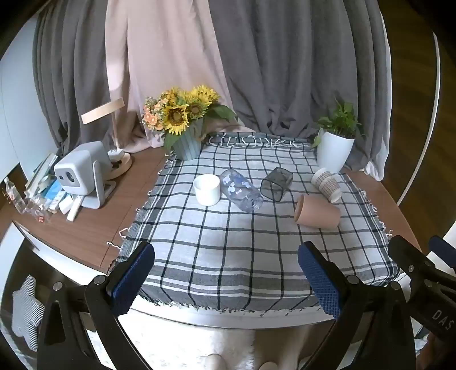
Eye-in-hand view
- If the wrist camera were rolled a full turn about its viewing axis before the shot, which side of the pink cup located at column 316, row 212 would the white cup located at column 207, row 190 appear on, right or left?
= left
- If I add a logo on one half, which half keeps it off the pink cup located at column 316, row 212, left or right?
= left
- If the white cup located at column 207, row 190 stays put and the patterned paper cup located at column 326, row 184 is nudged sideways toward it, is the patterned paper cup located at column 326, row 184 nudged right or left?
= left
